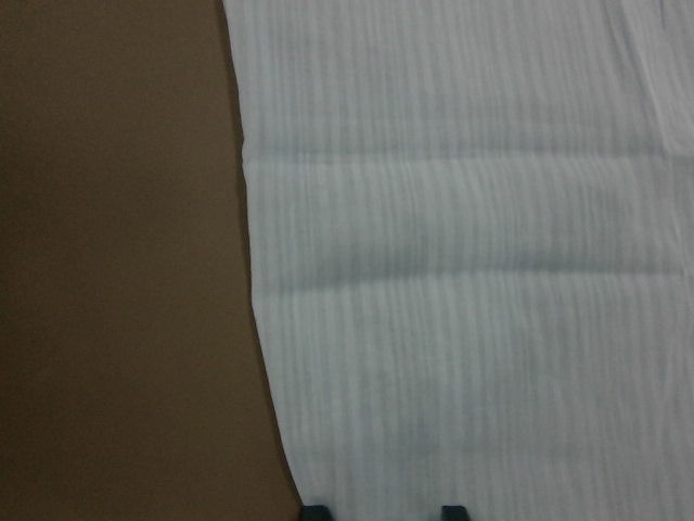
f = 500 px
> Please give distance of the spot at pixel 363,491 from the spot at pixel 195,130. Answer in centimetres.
12.6cm
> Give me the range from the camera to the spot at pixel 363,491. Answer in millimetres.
152mm
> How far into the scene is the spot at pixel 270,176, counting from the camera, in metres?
0.166m
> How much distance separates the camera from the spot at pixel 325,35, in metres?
0.175m
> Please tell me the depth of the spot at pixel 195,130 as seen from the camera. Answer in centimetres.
16.7cm
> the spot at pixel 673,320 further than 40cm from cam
no
